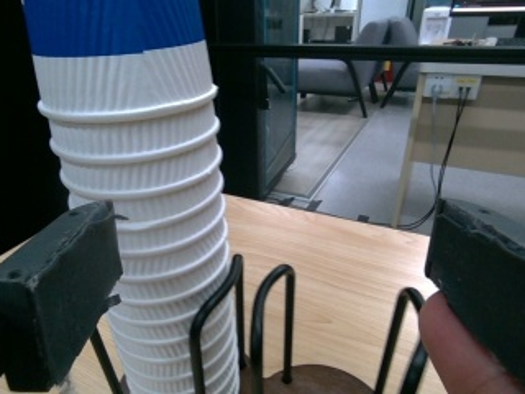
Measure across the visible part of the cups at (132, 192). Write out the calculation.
Actual size ~ 7.2 cm
Endpoints: (70, 202), (222, 180)
Size in pixels = sqrt((222 - 70)**2 + (202 - 180)**2) = 154 px
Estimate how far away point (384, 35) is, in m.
3.177
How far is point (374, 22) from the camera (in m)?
3.130
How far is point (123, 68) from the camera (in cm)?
13.0
